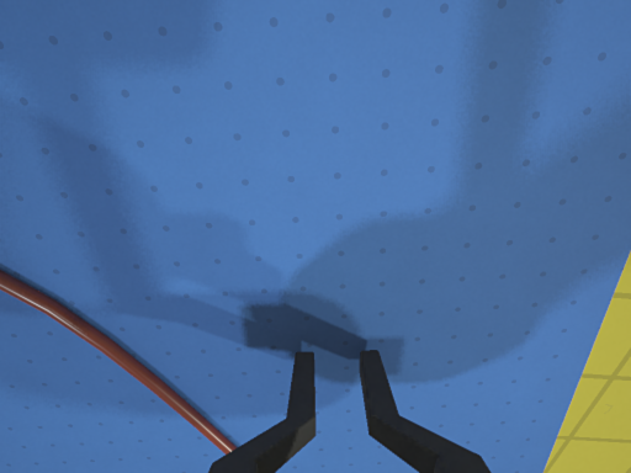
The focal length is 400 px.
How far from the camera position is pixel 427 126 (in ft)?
0.32

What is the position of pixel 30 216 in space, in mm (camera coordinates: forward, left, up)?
(109, 77, 6)

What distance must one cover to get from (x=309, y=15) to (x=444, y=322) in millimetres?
97

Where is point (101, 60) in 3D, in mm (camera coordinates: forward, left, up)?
(89, 48, 39)

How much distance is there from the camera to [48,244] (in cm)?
11.4

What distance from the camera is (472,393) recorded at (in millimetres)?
149

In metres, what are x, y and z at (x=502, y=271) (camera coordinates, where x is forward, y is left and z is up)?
(0.120, -0.056, -0.010)

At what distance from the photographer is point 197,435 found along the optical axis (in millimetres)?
160

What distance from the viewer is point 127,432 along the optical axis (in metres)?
0.16

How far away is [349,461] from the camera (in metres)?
0.17

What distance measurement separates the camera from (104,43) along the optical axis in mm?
88

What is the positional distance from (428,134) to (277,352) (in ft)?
0.28

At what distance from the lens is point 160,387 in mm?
140

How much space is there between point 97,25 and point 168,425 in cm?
13.9

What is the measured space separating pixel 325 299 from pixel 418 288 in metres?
0.03

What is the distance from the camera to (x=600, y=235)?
114 mm
